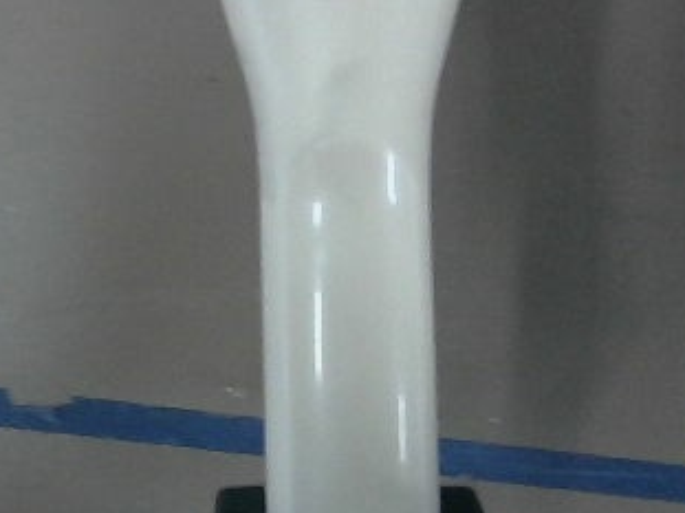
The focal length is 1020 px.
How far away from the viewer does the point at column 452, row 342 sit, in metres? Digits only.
0.274
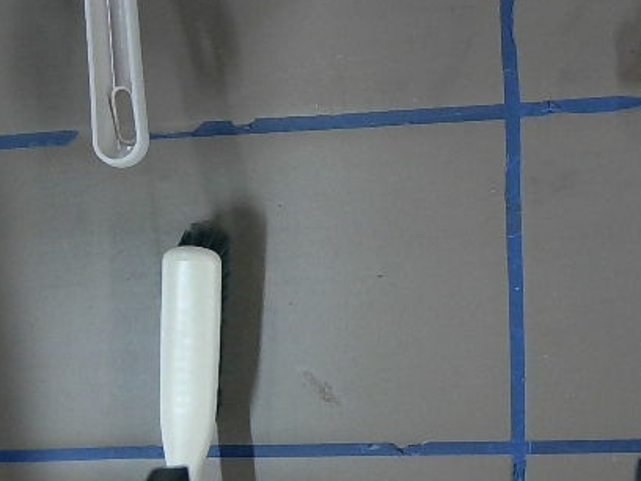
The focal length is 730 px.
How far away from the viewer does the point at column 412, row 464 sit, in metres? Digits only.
0.534
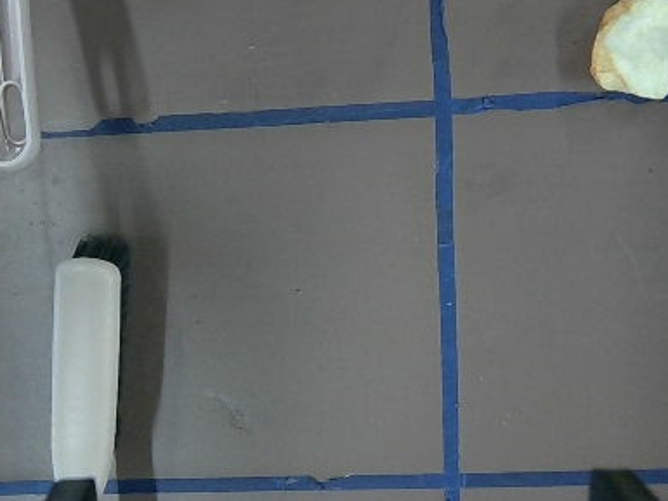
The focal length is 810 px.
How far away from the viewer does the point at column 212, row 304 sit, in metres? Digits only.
0.513
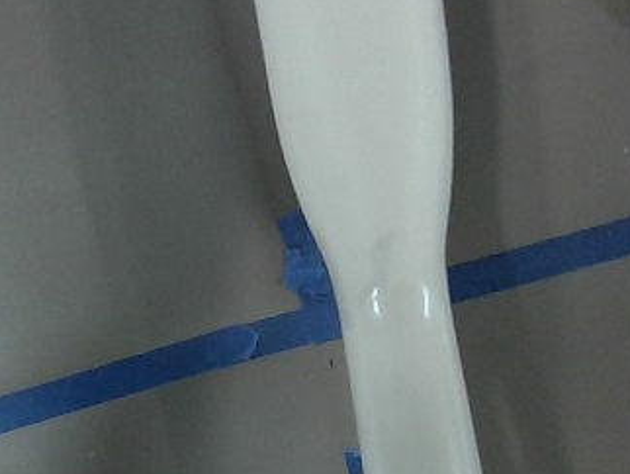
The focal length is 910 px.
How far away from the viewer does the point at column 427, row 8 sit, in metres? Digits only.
0.192
